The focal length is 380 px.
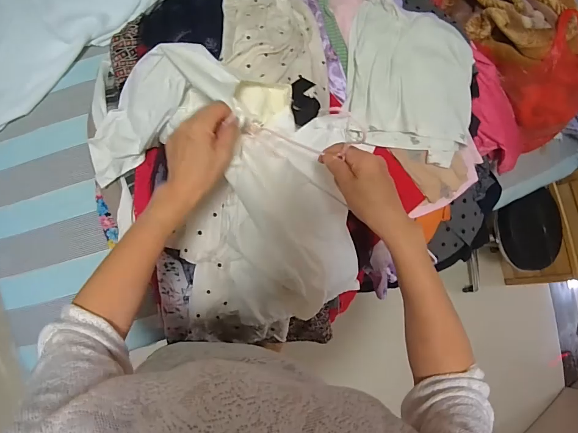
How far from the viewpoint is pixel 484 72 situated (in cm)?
68.7

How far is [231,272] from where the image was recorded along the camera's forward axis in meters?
0.627

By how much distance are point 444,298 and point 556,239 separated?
1.081 metres

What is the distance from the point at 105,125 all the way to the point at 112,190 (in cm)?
13.5

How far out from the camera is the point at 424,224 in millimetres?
752

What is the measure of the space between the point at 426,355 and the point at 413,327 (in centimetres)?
3.6

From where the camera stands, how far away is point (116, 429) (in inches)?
8.34

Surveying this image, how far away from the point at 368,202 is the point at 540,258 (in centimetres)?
105.5

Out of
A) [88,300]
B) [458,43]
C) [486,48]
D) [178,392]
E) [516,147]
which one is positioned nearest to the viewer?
[178,392]

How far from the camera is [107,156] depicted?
678mm

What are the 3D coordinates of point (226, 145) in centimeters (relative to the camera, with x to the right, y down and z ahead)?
(-7.4, -8.4, 43.5)

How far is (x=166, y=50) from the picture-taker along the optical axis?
1.732 ft

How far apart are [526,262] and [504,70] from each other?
0.700 meters

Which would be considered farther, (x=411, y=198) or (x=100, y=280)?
(x=411, y=198)

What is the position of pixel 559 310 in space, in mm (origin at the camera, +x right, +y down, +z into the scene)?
(1508, 547, 1659)

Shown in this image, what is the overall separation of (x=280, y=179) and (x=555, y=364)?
6.713ft

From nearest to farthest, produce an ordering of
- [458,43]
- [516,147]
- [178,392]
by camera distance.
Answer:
[178,392]
[458,43]
[516,147]

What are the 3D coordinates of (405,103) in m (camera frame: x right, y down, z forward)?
(0.214, -0.206, 0.647)

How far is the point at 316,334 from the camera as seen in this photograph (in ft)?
2.603

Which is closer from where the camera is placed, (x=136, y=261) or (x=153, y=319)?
(x=136, y=261)

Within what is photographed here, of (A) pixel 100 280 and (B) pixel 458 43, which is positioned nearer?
(A) pixel 100 280

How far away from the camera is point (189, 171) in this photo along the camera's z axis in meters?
0.413

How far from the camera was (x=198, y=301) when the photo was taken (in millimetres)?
691
